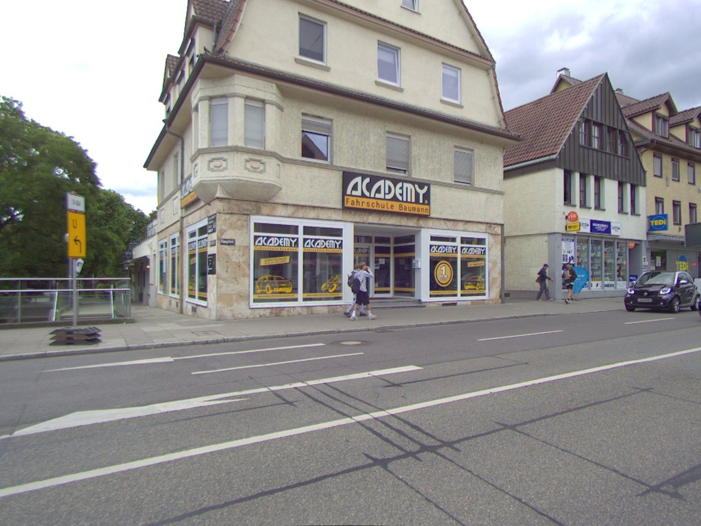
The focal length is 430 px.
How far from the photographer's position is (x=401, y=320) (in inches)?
485

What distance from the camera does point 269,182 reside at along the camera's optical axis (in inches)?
516

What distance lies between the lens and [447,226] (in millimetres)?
17531

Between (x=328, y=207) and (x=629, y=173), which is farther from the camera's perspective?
(x=629, y=173)

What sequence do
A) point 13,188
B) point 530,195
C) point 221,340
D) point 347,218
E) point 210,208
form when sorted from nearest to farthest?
1. point 221,340
2. point 210,208
3. point 347,218
4. point 530,195
5. point 13,188

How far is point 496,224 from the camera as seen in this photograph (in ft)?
62.5

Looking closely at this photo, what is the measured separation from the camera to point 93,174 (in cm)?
3403

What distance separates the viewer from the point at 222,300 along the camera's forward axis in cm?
1268

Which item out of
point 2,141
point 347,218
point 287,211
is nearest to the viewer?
point 287,211

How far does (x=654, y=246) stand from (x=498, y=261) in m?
15.3

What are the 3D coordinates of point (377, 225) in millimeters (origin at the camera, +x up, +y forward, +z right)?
(1353, 16293, 989)

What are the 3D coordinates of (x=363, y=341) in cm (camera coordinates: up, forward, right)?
(-156, 888, 27)

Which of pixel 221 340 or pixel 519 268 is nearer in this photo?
pixel 221 340

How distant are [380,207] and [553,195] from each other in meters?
10.7

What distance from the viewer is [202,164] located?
12689 millimetres

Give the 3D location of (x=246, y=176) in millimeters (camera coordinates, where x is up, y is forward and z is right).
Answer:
(2444, 12708, -3057)

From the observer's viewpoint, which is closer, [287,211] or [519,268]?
[287,211]

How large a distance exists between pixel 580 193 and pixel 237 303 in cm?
1937

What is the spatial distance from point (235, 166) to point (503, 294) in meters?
16.0

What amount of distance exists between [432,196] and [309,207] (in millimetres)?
5434

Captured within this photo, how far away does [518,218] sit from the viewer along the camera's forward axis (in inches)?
902

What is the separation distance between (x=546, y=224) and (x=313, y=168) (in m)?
13.1

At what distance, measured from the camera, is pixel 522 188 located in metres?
22.7
